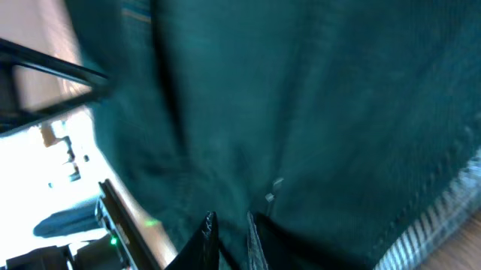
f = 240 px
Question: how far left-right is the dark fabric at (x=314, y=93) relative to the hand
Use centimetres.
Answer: 2.7 cm right

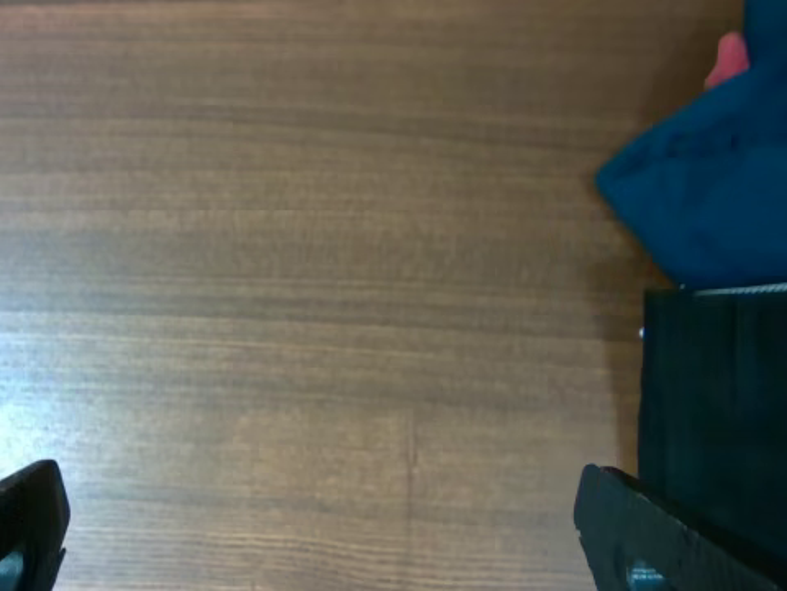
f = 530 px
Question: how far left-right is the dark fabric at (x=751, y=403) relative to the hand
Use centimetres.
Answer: 20.1 cm right

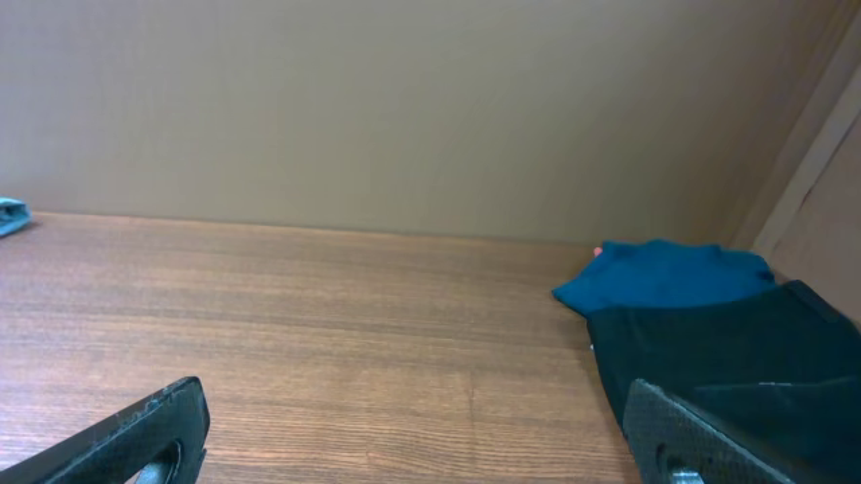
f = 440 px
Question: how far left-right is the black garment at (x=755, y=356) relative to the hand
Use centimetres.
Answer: 28.7 cm right

